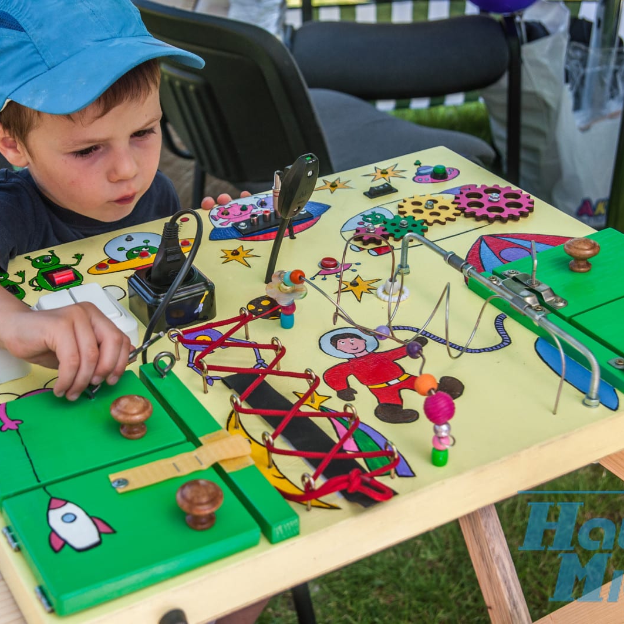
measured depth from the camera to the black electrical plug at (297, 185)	1.27 m
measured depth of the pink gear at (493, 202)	1.41 m
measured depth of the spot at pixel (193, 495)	0.95 m
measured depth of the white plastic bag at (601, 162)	2.55 m
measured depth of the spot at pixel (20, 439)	1.05 m
